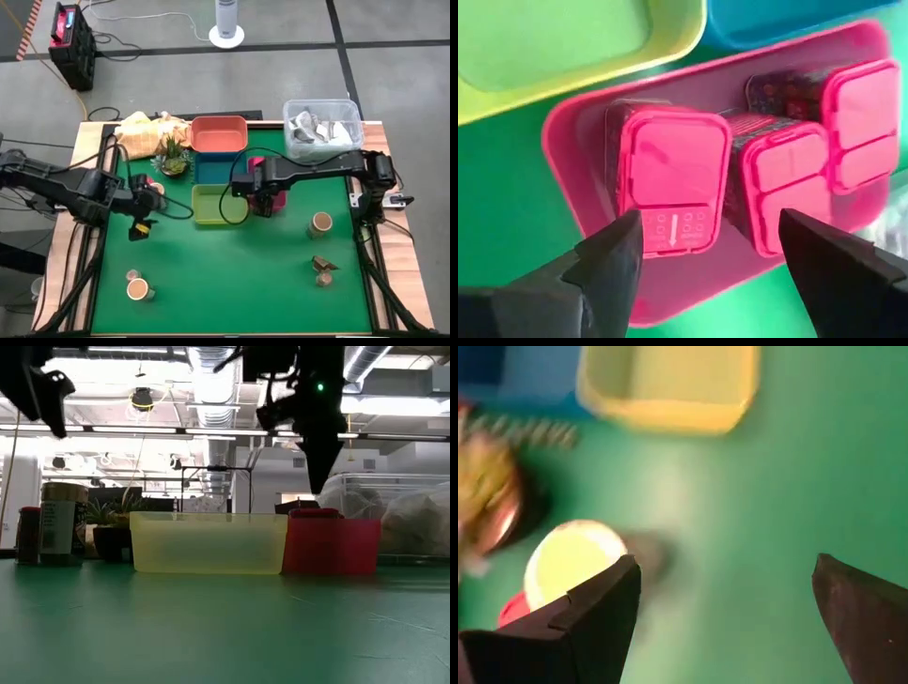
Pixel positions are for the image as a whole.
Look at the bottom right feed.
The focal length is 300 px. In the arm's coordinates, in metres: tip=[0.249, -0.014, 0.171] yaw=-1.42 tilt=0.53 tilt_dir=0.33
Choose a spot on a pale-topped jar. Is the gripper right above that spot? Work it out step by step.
Pale-topped jar: pixel (569, 560)
Going straight down, the gripper lands at: (729, 572)
Error right in the image ≈ -0.099 m
Error up in the image ≈ 0.006 m
Image right, in the arm's axes = (cos(yaw), sin(yaw)) = (cos(-1.42), sin(-1.42)) = (0.150, -0.989)
Image up, in the arm's axes = (-sin(yaw), cos(yaw)) = (0.989, 0.150)
Move = error right · image right + error up · image up = -0.099 · (0.150, -0.989) + 0.006 · (0.989, 0.150) = (-0.009, 0.099) m
New position = tip + move = (0.249, -0.014) + (-0.009, 0.099) = (0.240, 0.085) m
Length of the move = √((-0.009)² + 0.099²) = 0.099 m
Lined up (within 0.02 m)? 0.099 ≥ 0.02, so no
